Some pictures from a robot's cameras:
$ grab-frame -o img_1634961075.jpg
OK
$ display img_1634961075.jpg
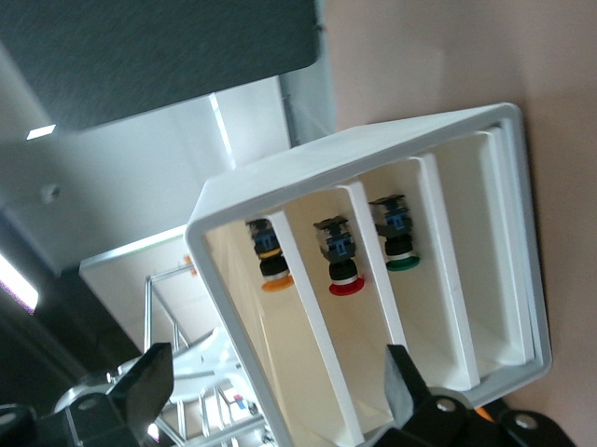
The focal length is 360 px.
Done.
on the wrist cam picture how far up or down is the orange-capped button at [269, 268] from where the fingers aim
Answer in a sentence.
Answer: I'd say 0.3 cm up.
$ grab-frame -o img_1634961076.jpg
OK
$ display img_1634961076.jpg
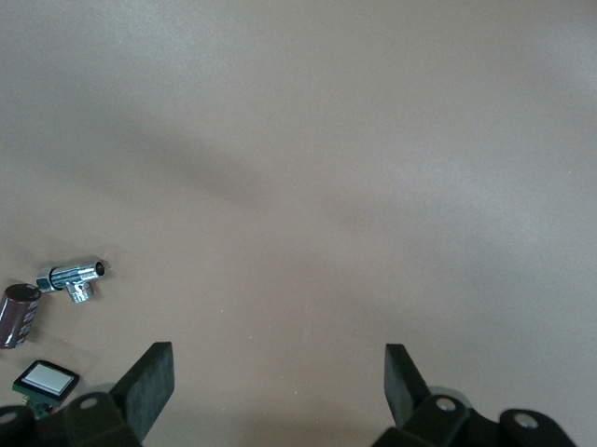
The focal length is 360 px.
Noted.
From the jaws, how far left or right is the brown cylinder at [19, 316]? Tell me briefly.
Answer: For the brown cylinder at [19, 316]: 27.1 cm left.
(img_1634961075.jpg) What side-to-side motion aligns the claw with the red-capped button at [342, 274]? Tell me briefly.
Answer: Something like 5.2 cm right.
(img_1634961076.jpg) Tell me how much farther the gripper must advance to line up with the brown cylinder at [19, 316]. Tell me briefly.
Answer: Approximately 18.9 cm.
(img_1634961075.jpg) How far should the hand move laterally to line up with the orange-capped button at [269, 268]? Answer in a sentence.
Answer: It's 2.2 cm left.
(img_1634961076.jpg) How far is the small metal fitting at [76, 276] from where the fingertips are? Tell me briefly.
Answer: Approximately 27.9 cm.
